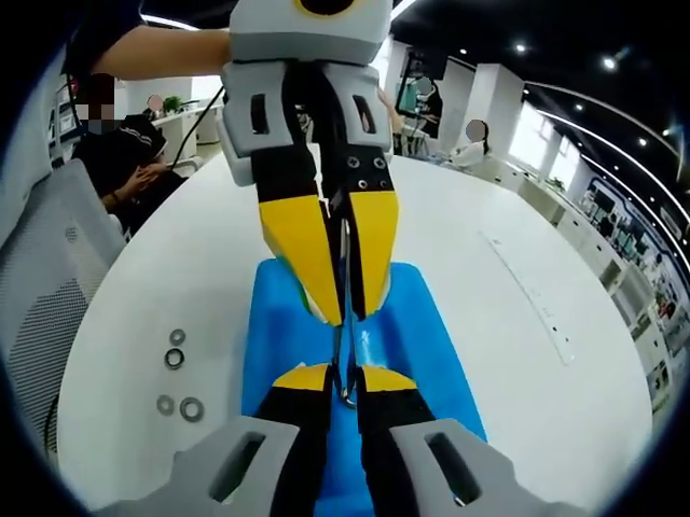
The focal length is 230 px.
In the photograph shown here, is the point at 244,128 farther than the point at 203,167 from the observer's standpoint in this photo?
No

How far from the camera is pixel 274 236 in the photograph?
0.239ft

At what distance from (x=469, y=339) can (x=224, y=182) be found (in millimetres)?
445

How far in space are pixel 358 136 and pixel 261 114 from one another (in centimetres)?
4.3

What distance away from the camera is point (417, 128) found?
6.495 feet

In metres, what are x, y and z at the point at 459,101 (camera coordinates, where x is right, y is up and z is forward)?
(2.115, 3.044, 3.100)

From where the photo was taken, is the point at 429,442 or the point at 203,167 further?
the point at 203,167

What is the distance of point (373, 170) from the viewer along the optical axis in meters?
0.087

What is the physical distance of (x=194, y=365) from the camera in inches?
5.18

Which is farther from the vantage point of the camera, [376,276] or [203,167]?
[203,167]

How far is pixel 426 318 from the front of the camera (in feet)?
0.503

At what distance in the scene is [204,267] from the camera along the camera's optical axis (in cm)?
20.5

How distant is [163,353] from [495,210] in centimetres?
70.2

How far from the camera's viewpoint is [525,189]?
2064mm

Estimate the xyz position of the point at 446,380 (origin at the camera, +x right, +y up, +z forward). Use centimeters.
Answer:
(6.3, -7.4, 12.0)

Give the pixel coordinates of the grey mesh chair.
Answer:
(44, 280)

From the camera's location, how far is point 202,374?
12.9 cm

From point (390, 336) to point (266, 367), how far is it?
4.05 inches
